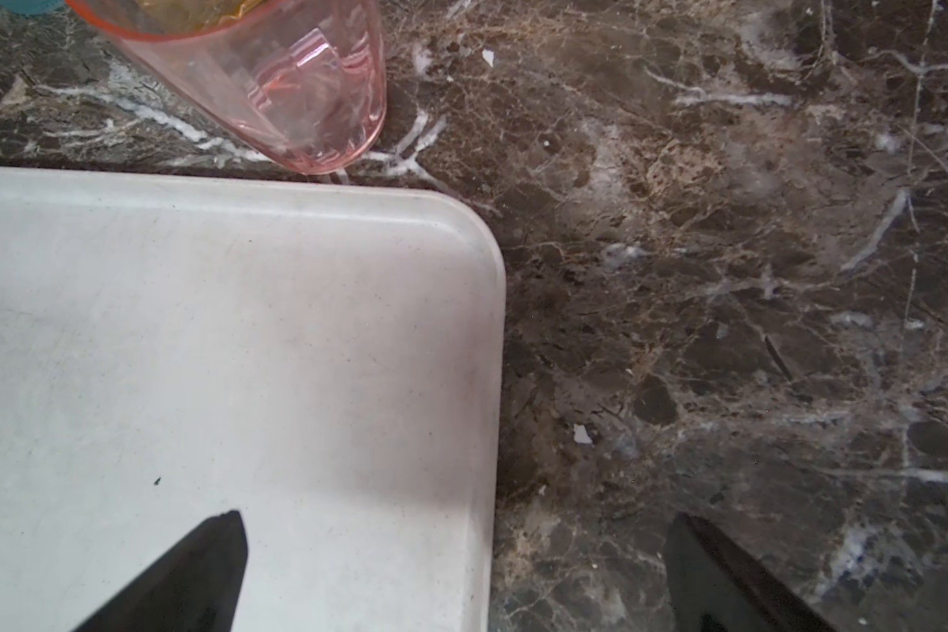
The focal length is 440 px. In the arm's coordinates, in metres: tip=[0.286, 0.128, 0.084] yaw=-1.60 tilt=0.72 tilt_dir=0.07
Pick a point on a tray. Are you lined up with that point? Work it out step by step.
Tray: pixel (120, 356)
Spot straight below the gripper: (469, 485)
Offset right in the picture ≈ -0.143 m
Offset up in the picture ≈ 0.043 m
Picture right, in the arm's axes = (cos(yaw), sin(yaw)) = (cos(-1.60), sin(-1.60)) = (-0.029, -1.000)
Picture up, in the arm's axes = (-sin(yaw), cos(yaw)) = (1.000, -0.029)
Move = offset right × picture right + offset up × picture up = -0.143 × (-0.029, -1.000) + 0.043 × (1.000, -0.029) = (0.047, 0.142) m
Goal = tip + move = (0.286, 0.128) + (0.047, 0.142) = (0.333, 0.270) m
Distance to move = √(0.047² + 0.142²) = 0.150 m
Lined up (within 0.02 m)? 0.150 ≥ 0.02, so no
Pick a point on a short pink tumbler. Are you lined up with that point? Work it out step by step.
Short pink tumbler: pixel (281, 73)
Spot straight below the gripper: (469, 485)
Offset right in the picture ≈ -0.050 m
Offset up in the picture ≈ 0.111 m
Picture right, in the arm's axes = (cos(yaw), sin(yaw)) = (cos(-1.60), sin(-1.60)) = (-0.029, -1.000)
Picture up, in the arm's axes = (-sin(yaw), cos(yaw)) = (1.000, -0.029)
Move = offset right × picture right + offset up × picture up = -0.050 × (-0.029, -1.000) + 0.111 × (1.000, -0.029) = (0.112, 0.047) m
Goal = tip + move = (0.286, 0.128) + (0.112, 0.047) = (0.398, 0.175) m
Distance to move = √(0.112² + 0.047²) = 0.121 m
Lined up (within 0.02 m)? 0.121 ≥ 0.02, so no
